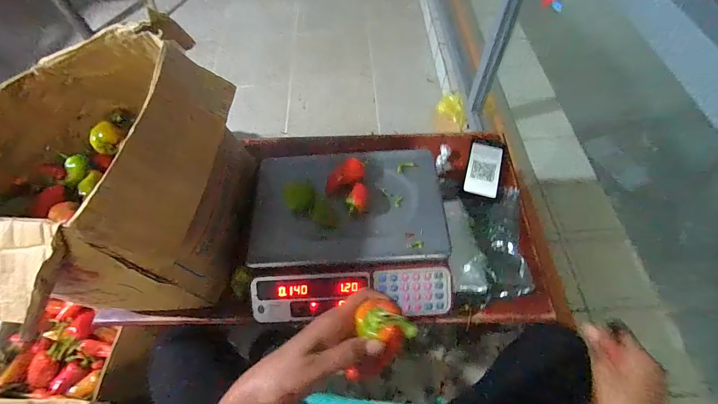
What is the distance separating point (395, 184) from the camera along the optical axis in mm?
614

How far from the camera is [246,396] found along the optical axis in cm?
27.2

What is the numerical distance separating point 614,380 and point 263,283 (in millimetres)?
494

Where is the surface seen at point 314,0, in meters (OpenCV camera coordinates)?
(-0.260, -1.191, 1.943)

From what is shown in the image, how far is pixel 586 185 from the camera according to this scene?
112.6 cm

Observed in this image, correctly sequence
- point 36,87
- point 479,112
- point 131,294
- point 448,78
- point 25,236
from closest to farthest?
point 25,236, point 131,294, point 36,87, point 479,112, point 448,78

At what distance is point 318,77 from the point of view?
161.4 cm

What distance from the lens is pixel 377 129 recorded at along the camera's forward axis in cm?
137.0

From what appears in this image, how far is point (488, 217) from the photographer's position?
2.226 feet

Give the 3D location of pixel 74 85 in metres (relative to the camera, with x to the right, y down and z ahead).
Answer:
(-0.506, -0.206, 0.584)

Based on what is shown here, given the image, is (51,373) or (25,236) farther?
(51,373)

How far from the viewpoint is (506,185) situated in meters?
0.72

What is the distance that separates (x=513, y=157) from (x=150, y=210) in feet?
3.47

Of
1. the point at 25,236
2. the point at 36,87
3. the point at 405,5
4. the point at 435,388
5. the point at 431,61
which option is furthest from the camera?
the point at 405,5

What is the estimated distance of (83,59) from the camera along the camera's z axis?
1.831 ft

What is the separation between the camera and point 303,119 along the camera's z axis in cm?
144.3

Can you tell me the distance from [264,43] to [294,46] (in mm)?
159

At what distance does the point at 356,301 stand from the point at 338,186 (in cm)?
32.0

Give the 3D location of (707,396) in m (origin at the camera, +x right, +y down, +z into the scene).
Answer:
(0.815, 0.455, 0.782)

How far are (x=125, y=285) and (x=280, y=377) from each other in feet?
1.08

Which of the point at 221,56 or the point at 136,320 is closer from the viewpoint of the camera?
the point at 136,320

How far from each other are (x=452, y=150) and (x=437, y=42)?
1.04 meters
